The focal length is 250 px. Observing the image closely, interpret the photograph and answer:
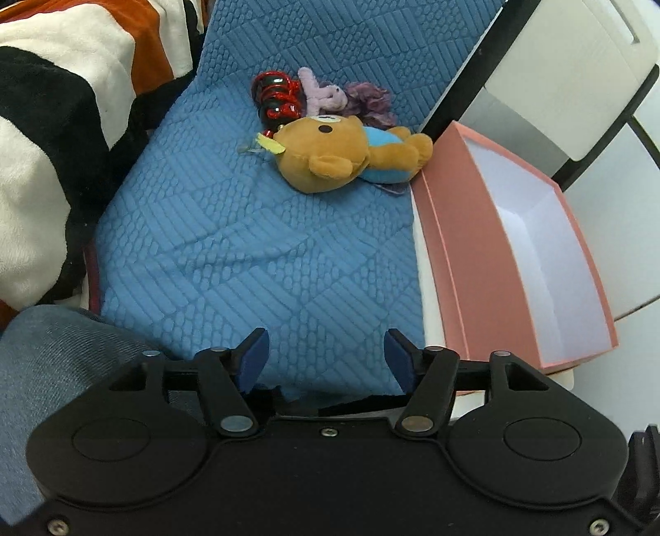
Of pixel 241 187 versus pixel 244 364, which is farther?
pixel 241 187

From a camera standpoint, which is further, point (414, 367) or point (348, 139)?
point (348, 139)

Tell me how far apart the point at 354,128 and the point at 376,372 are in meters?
0.249

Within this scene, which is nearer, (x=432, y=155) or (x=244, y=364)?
(x=244, y=364)

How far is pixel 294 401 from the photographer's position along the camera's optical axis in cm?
20.6

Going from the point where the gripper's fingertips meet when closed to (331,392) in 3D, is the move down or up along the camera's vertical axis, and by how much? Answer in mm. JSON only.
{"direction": "down", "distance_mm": 72}

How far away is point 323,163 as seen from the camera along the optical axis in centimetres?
22.7

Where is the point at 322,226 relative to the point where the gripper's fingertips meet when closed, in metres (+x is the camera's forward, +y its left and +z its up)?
(0.139, 0.003, 0.086)

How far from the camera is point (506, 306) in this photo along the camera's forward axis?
201 mm

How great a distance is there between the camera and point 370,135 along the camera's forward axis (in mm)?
258

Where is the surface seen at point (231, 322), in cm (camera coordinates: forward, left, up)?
(20.2, 7.9, -4.0)

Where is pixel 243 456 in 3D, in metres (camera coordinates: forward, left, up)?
(0.045, 0.018, -0.041)

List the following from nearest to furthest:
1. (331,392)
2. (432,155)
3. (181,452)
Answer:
(181,452), (331,392), (432,155)

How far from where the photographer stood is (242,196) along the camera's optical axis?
0.249m

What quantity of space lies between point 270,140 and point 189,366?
22.9 centimetres

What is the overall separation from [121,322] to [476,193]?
1.208 ft

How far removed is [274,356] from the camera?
0.674ft

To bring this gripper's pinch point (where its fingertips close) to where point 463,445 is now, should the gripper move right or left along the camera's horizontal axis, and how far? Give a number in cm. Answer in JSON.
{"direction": "right", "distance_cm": 3.3}

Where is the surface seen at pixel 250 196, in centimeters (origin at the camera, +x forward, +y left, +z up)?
(25.2, 7.9, 8.1)

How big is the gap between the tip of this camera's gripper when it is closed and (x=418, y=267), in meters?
0.204

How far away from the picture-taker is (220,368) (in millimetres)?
81

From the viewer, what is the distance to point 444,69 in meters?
0.230

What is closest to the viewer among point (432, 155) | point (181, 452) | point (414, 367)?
point (181, 452)

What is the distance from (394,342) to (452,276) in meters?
0.195

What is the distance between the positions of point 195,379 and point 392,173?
11.65 inches

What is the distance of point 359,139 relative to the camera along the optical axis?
0.242 meters

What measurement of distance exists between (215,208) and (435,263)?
25.7cm
